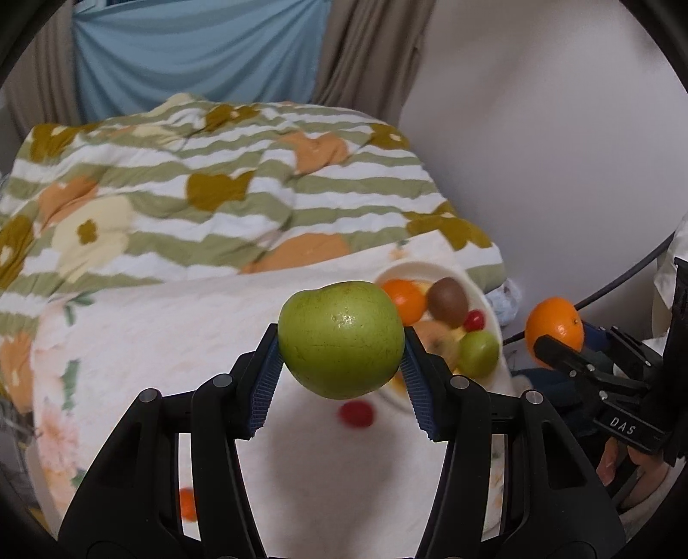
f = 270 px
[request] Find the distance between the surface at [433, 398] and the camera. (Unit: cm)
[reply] About 7.1 cm
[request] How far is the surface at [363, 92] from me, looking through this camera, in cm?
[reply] About 117.0 cm
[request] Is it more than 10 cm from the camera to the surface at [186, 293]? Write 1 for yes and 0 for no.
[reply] 1
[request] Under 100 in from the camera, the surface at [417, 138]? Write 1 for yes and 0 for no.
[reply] 1
